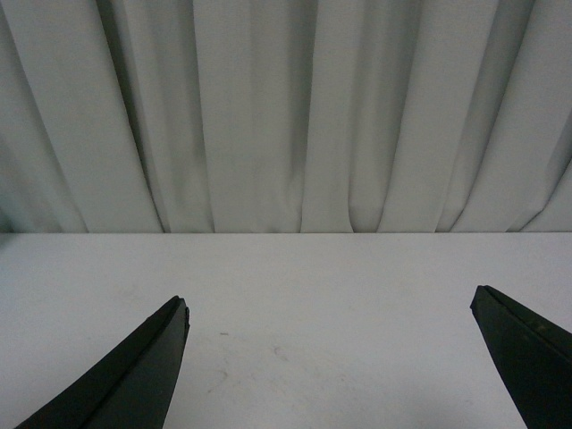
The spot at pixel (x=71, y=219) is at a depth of 59.9 cm.
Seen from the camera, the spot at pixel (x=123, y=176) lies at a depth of 53.8 cm.
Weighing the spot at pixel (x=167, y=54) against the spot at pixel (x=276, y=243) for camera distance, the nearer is the spot at pixel (x=167, y=54).
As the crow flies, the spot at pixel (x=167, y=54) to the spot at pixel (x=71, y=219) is 33.8 cm.
